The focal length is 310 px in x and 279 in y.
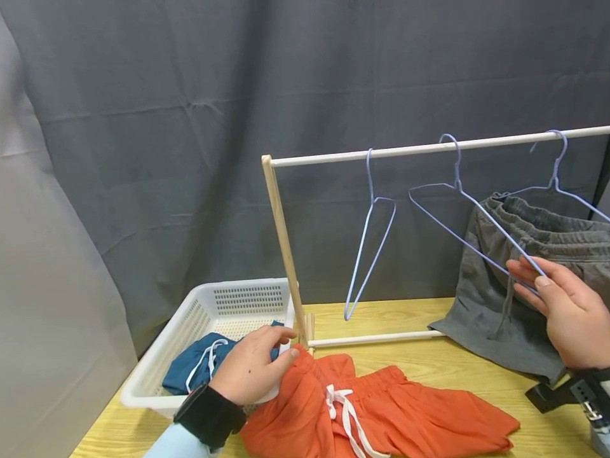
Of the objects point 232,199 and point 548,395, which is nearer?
point 548,395

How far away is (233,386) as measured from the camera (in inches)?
15.25

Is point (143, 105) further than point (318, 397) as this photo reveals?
Yes

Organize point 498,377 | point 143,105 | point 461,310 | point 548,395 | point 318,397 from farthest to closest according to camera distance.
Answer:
point 461,310
point 143,105
point 498,377
point 318,397
point 548,395

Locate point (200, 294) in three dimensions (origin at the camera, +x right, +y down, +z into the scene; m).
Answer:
(-0.260, 0.182, 0.792)

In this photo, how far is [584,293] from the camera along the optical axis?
319 millimetres

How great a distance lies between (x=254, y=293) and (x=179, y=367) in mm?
249

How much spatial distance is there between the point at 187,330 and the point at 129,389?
0.582ft

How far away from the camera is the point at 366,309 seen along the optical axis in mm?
786

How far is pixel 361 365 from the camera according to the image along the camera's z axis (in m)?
0.620

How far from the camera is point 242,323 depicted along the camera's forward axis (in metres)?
0.809

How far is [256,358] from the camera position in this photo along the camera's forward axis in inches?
16.48

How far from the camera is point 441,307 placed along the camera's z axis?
743 mm

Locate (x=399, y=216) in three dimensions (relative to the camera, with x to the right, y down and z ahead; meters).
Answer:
(0.221, -0.032, 0.717)

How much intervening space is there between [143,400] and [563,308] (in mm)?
591

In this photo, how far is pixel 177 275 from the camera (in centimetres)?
78.1

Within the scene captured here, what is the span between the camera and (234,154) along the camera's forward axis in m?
0.686

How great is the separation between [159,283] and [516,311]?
814mm

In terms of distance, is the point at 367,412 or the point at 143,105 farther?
the point at 143,105

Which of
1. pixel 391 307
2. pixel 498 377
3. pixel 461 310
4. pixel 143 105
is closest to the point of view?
pixel 498 377

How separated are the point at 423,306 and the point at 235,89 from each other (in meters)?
0.689

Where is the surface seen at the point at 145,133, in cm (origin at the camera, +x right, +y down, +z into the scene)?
(-31.7, -21.1, 63.8)

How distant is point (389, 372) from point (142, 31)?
817 mm
